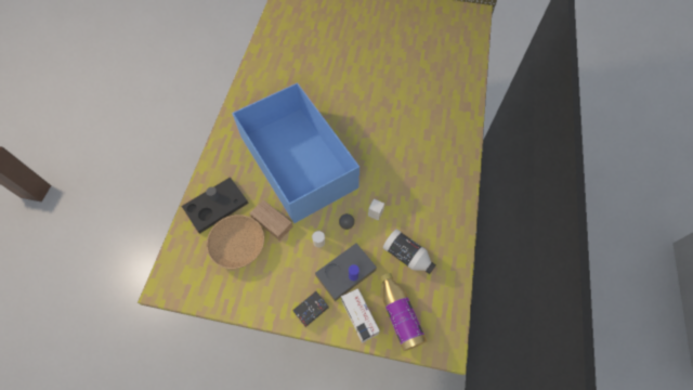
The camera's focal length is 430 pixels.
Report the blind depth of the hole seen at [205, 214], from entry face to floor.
around 1.4 centimeters
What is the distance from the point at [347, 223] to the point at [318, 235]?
around 8.0 centimeters
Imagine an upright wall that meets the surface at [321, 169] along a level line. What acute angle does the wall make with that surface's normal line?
around 0 deg
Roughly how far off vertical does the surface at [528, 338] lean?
around 0 deg
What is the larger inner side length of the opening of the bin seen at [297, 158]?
around 32.9 centimeters
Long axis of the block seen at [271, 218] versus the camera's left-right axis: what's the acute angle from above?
around 40 deg
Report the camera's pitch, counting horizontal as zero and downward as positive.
around 62 deg
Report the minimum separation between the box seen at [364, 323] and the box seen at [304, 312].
around 3.6 centimeters
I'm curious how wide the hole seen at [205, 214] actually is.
around 4.0 centimeters
